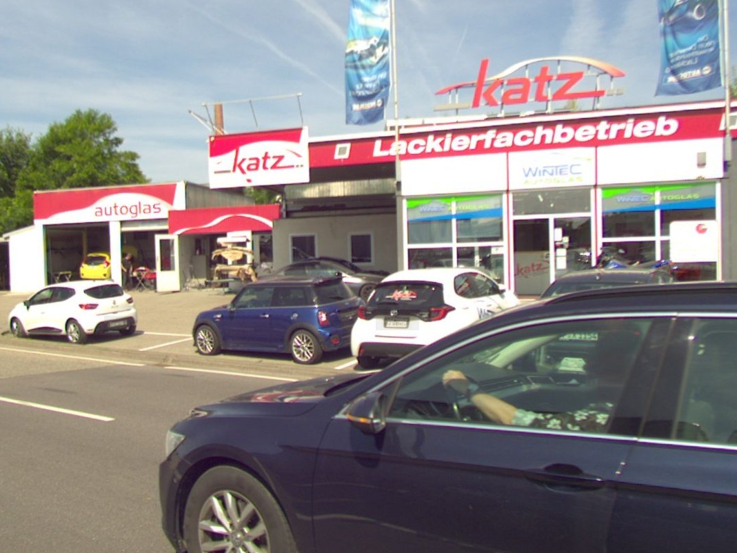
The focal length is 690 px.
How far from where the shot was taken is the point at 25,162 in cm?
4359

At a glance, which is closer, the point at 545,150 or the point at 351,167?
the point at 545,150

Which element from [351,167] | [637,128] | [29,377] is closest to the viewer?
[29,377]

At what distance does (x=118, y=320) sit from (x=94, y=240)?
26.1m

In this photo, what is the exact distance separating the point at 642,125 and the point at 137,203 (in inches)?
827

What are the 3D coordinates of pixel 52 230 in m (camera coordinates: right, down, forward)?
(-15.26, -2.18, 31.32)

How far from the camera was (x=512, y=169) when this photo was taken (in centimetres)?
1855

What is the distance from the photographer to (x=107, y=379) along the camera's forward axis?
9993 millimetres

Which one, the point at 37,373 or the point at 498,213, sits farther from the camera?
the point at 498,213

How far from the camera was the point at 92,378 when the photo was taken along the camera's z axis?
10081 millimetres

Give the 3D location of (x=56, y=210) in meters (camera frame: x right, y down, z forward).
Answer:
(-14.89, -3.08, 30.97)

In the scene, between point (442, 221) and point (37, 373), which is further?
point (442, 221)

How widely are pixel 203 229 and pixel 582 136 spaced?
15.7 metres

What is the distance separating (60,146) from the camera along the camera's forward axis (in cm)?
4171

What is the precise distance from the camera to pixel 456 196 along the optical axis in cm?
1891

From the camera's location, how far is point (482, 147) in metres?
18.6

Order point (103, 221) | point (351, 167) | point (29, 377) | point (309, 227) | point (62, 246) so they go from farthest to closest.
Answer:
point (62, 246) > point (103, 221) > point (309, 227) > point (351, 167) > point (29, 377)

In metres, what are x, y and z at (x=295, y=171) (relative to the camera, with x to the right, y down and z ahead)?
(-2.07, -2.88, 19.36)

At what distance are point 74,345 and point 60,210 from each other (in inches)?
741

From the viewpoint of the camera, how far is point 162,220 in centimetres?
3055

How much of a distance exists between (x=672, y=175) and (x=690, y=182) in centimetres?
46

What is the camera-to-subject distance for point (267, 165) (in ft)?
64.0

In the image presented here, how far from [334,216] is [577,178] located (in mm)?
11244
